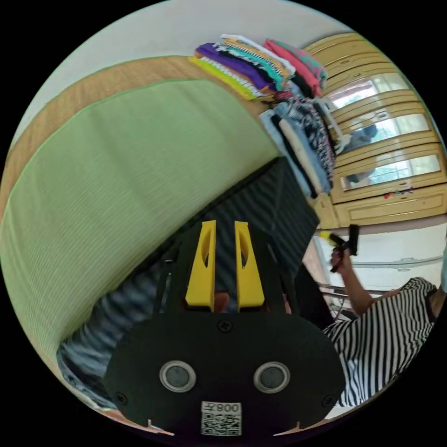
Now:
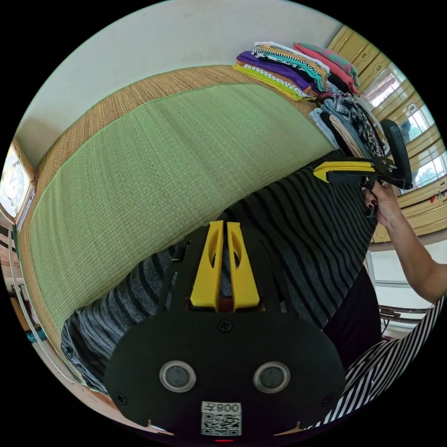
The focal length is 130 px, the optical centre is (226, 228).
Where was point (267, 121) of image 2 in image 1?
[209, 126]
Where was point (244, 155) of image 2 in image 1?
[178, 173]
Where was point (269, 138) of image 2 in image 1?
[208, 149]
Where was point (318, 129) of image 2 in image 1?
[266, 132]
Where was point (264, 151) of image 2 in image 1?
[201, 165]
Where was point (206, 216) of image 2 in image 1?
[142, 248]
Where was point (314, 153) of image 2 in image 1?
[257, 160]
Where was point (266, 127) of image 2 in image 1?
[207, 134]
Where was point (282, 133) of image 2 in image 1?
[225, 140]
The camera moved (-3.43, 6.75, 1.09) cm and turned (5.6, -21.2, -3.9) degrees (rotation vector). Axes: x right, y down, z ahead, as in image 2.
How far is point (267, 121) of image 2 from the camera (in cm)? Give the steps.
In image 1: (209, 126)
Lens distortion: too large to triangulate
Depth ≈ 28.6 cm
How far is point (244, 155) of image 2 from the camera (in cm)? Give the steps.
In image 1: (178, 173)
Lens distortion: too large to triangulate
Depth ≈ 25.2 cm
